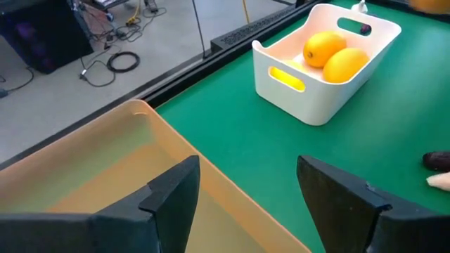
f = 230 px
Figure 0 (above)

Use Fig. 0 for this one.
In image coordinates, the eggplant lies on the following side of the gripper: right.
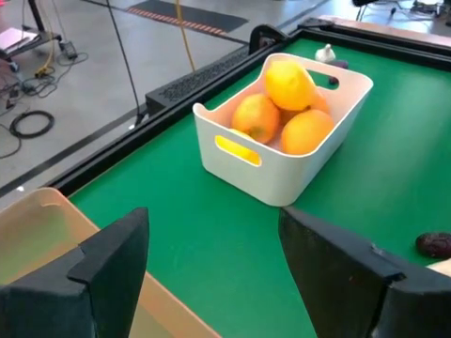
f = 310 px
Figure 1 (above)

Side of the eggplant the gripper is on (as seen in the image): left
